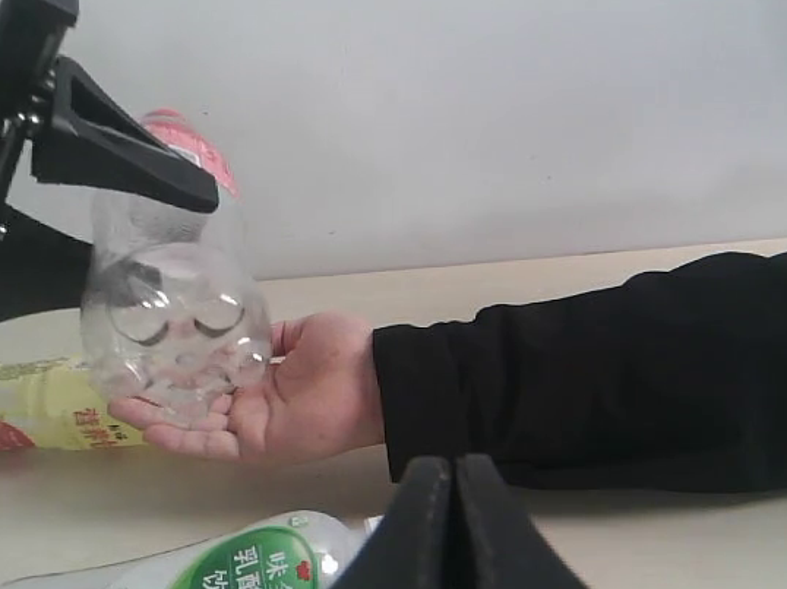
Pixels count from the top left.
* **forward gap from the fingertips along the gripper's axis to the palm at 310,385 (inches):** 8.7
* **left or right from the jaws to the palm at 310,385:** left
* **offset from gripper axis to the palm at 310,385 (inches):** left by 2.5 and down by 3.4
